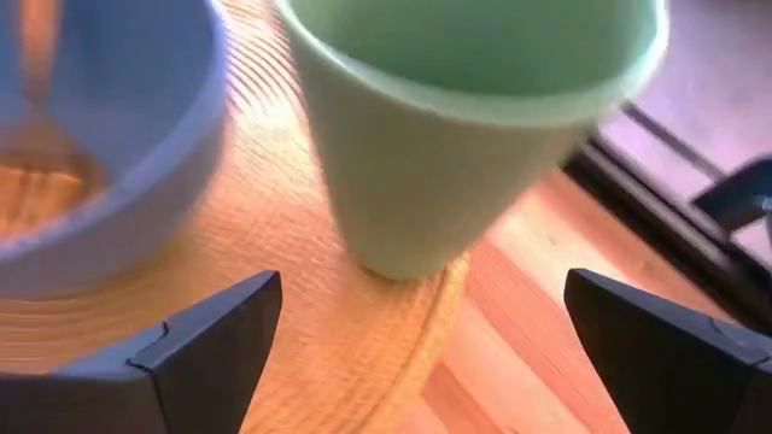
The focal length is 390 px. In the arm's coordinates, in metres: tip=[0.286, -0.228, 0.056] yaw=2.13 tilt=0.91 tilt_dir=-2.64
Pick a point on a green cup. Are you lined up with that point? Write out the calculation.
Green cup: pixel (403, 104)
Where the gripper would land, going straight down: (404, 342)
Gap right in the picture: about -0.013 m
Gap up in the picture: about 0.012 m
Picture right, in the arm's axes = (cos(yaw), sin(yaw)) = (cos(2.13), sin(2.13)) = (-0.531, 0.848)
Picture up, in the arm's axes = (-sin(yaw), cos(yaw)) = (-0.848, -0.531)
Move = gap right * picture right + gap up * picture up = -0.013 * (-0.531, 0.848) + 0.012 * (-0.848, -0.531) = (-0.003, -0.017) m
Target = tip + move = (0.286, -0.228) + (-0.003, -0.017) = (0.283, -0.245) m
Length of the move = sqrt((-0.003)^2 + (-0.017)^2) = 0.017 m
Lined up (within 0.02 m)? 0.017 < 0.02, so yes
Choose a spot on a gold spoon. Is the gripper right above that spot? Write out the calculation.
Gold spoon: pixel (52, 176)
Where the gripper would land, going straight down: (404, 342)
Gap right in the picture: about -0.157 m
Gap up in the picture: about 0.063 m
Picture right, in the arm's axes = (cos(yaw), sin(yaw)) = (cos(2.13), sin(2.13)) = (-0.531, 0.848)
Picture up, in the arm's axes = (-sin(yaw), cos(yaw)) = (-0.848, -0.531)
Move = gap right * picture right + gap up * picture up = -0.157 * (-0.531, 0.848) + 0.063 * (-0.848, -0.531) = (0.030, -0.167) m
Target = tip + move = (0.286, -0.228) + (0.030, -0.167) = (0.316, -0.395) m
Length of the move = sqrt(0.030^2 + (-0.167)^2) = 0.170 m
Lined up (within 0.02 m)? 0.170 >= 0.02, so no
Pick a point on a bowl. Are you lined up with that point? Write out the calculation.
Bowl: pixel (138, 94)
Where the gripper would land, going straight down: (404, 342)
Gap right in the picture: about -0.122 m
Gap up in the picture: about 0.094 m
Picture right, in the arm's axes = (cos(yaw), sin(yaw)) = (cos(2.13), sin(2.13)) = (-0.531, 0.848)
Picture up, in the arm's axes = (-sin(yaw), cos(yaw)) = (-0.848, -0.531)
Move = gap right * picture right + gap up * picture up = -0.122 * (-0.531, 0.848) + 0.094 * (-0.848, -0.531) = (-0.015, -0.153) m
Target = tip + move = (0.286, -0.228) + (-0.015, -0.153) = (0.271, -0.381) m
Length of the move = sqrt((-0.015)^2 + (-0.153)^2) = 0.154 m
Lined up (within 0.02 m)? 0.154 >= 0.02, so no
